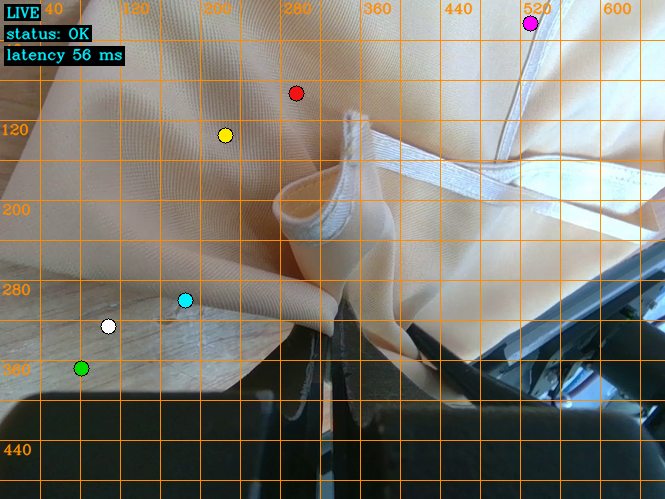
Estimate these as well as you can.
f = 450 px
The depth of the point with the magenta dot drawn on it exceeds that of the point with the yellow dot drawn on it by 3.7 cm.
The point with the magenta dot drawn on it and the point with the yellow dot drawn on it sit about 10.5 cm from each other.
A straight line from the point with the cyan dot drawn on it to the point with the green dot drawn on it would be 3.6 cm long.
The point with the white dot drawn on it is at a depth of 11.5 cm.
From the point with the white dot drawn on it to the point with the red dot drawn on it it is 7.6 cm.
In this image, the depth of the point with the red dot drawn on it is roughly 11.1 cm.
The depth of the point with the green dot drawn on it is 11.7 cm.
